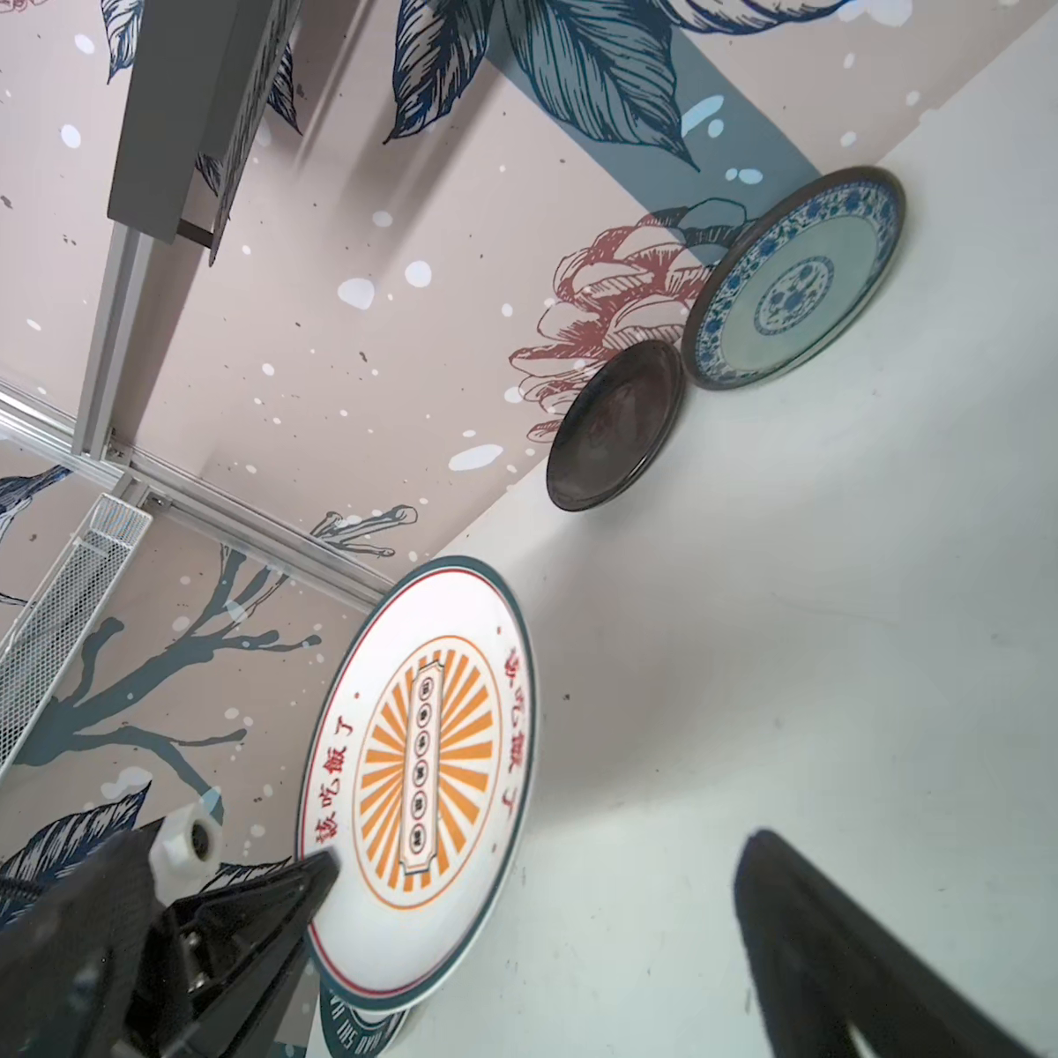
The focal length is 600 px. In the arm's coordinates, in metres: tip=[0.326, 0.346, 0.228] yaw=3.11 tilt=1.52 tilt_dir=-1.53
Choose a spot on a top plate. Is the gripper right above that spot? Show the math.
Top plate: at (792, 284)
Spot straight below the gripper: below the image
Gap right in the image ~ 0.139 m
Gap up in the image ~ 0.360 m
Image right, in the arm's axes = (cos(yaw), sin(yaw)) = (cos(3.11), sin(3.11)) = (-1.000, 0.032)
Image up, in the arm's axes = (-sin(yaw), cos(yaw)) = (-0.032, -1.000)
Move = gap right * image right + gap up * image up = 0.139 * (-1.000, 0.032) + 0.360 * (-0.032, -1.000) = (-0.151, -0.356) m
New position = tip + move = (0.326, 0.346) + (-0.151, -0.356) = (0.175, -0.010) m
Distance to move = sqrt((-0.151)**2 + (-0.356)**2) = 0.387 m
Lined up (within 0.02 m)? 0.387 >= 0.02, so no
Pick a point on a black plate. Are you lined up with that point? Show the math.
Black plate: at (621, 416)
Spot straight below the gripper: below the image
Gap right in the image ~ 0.001 m
Gap up in the image ~ 0.411 m
Image right, in the arm's axes = (cos(yaw), sin(yaw)) = (cos(3.11), sin(3.11)) = (-1.000, 0.032)
Image up, in the arm's axes = (-sin(yaw), cos(yaw)) = (-0.032, -1.000)
Move = gap right * image right + gap up * image up = 0.001 * (-1.000, 0.032) + 0.411 * (-0.032, -1.000) = (-0.014, -0.411) m
New position = tip + move = (0.326, 0.346) + (-0.014, -0.411) = (0.312, -0.065) m
Distance to move = sqrt((-0.014)**2 + (-0.411)**2) = 0.411 m
Lined up (within 0.02 m)? 0.411 >= 0.02, so no
